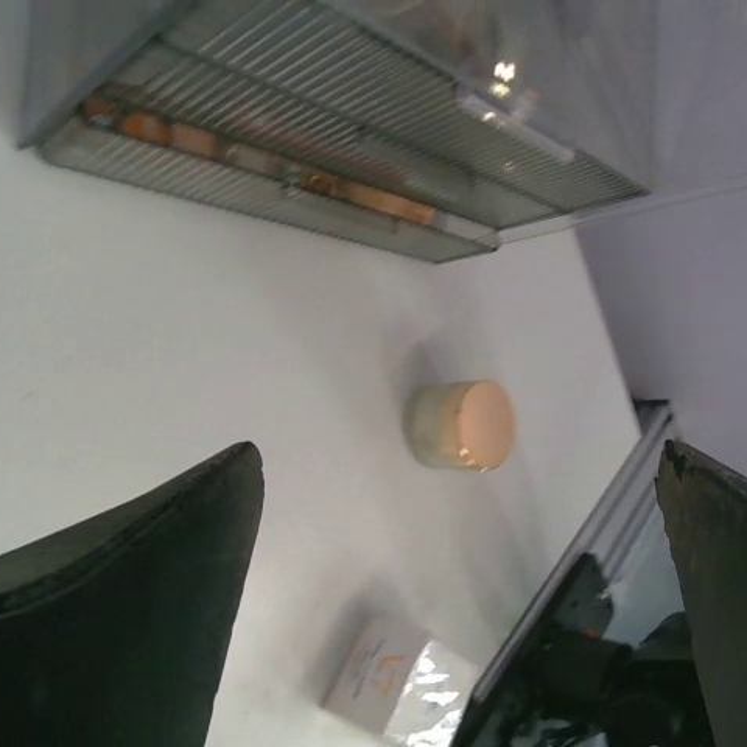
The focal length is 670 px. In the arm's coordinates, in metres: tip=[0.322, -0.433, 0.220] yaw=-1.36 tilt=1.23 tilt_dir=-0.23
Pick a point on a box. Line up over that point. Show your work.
Box: at (405, 683)
Going straight down, the gripper lands at: (87, 465)
Error right in the picture ≈ 0.147 m
Error up in the picture ≈ -0.112 m
Picture right, in the arm's axes = (cos(yaw), sin(yaw)) = (cos(-1.36), sin(-1.36)) = (0.209, -0.978)
Picture up, in the arm's axes = (-sin(yaw), cos(yaw)) = (0.978, 0.209)
Move = error right × picture right + error up × picture up = 0.147 × (0.209, -0.978) + (-0.112) × (0.978, 0.209) = (-0.079, -0.167) m
New position = tip + move = (0.322, -0.433) + (-0.079, -0.167) = (0.243, -0.600) m
Distance to move = √((-0.079)² + (-0.167)²) = 0.185 m
Lined up already (within 0.02 m)? 0.185 ≥ 0.02, so no
